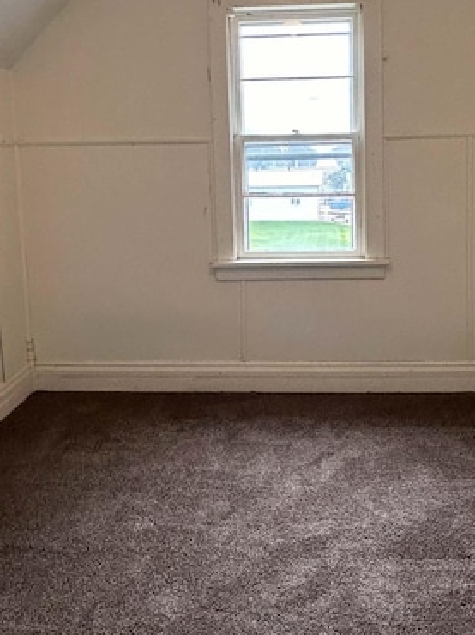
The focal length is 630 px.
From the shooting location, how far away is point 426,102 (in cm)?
293

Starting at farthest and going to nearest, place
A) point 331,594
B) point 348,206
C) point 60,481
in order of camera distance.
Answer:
point 348,206, point 60,481, point 331,594

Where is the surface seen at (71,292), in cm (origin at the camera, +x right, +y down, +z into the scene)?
(-88, -16, 342)

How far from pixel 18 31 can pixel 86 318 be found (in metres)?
1.49

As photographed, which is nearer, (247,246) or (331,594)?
(331,594)

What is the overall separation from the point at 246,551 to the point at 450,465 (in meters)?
0.94

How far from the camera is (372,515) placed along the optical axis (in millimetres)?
2320

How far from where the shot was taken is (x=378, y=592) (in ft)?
6.40

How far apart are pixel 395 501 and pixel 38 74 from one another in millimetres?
2611

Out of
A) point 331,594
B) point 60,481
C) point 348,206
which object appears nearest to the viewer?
point 331,594

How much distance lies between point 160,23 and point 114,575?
2416mm

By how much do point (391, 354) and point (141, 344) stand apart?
1.32m

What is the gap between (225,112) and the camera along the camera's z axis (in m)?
3.05

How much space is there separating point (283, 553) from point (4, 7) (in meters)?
2.45

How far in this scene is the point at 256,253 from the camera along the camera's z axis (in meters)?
3.29

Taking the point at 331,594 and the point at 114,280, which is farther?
the point at 114,280

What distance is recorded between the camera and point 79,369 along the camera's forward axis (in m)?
3.53

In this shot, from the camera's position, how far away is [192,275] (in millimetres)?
3313

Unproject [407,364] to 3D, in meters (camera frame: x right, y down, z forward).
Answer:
(0.89, 0.22, 3.29)

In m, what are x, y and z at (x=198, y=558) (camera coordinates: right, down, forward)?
(-0.12, 0.73, 2.15)

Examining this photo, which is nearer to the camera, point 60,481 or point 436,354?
point 60,481

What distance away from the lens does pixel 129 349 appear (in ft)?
11.4

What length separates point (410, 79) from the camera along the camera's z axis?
291 centimetres
